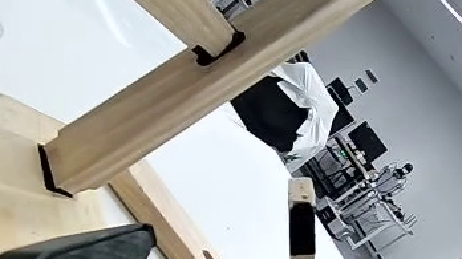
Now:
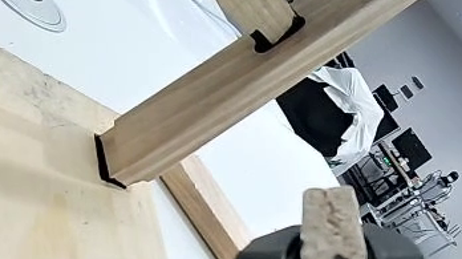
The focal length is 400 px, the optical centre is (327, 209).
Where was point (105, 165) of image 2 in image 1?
[50, 175]
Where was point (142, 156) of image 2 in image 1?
[88, 165]
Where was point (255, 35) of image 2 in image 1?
[197, 49]
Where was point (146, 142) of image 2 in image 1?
[92, 152]
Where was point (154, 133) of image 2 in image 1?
[100, 143]
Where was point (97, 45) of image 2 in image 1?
[36, 50]
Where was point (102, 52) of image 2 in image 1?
[42, 56]
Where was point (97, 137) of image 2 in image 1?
[41, 147]
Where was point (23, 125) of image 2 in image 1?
out of view
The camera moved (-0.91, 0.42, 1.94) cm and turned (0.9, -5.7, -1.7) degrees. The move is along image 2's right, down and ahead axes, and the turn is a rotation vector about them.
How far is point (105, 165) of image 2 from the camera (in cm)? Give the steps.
Same point in image 1: (50, 175)
Lens distortion: small
Corrected for the turn = (50, 175) rotated by (-0.9, 5.7, 1.7) degrees = (106, 176)
Shift in y = 176 - 165 = 11 px
Pixels from centre = 176 - 209 = -33 px
Depth = (focal length × move down - pixels from centre × move ahead) / shift = (400 × 0.42 - (-33) × 1.94) / 11 = (168 - (-64.02)) / 11 = 232.02 / 11 = 21.1 cm
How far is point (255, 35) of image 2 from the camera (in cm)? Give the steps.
Same point in image 1: (197, 49)
Lens distortion: small
Corrected for the turn = (197, 49) rotated by (-0.9, 5.7, 1.7) degrees = (245, 57)
Shift in y = 57 - 35 = 22 px
Pixels from centre = 57 - 209 = -152 px
Depth = (focal length × move down - pixels from centre × move ahead) / shift = (400 × 0.42 - (-152) × 1.94) / 22 = (168 - (-294.88)) / 22 = 462.88 / 22 = 21.0 cm
